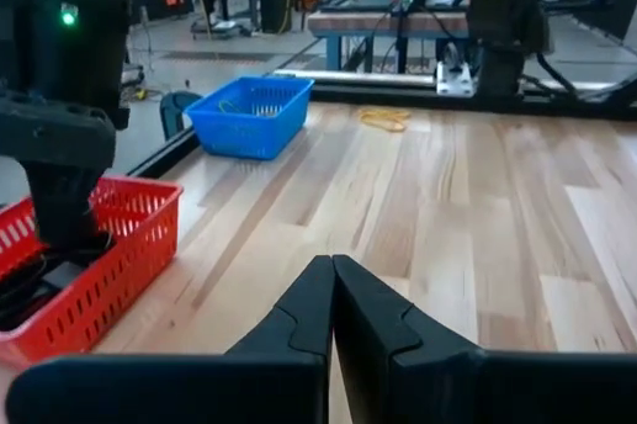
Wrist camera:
Is the red basket near <136, 202> leftward or rightward of the gripper?
=> Left
Does the blue basket near <248, 117> appear on the right-hand side relative to the gripper?
=> No
The red basket near <136, 202> — depth, in centimetres?
=> 31.3 centimeters
How far forward must the end effector still travel before its fingertips come level with the blue basket near <248, 117>, in centimetres?
=> 33.7 centimeters
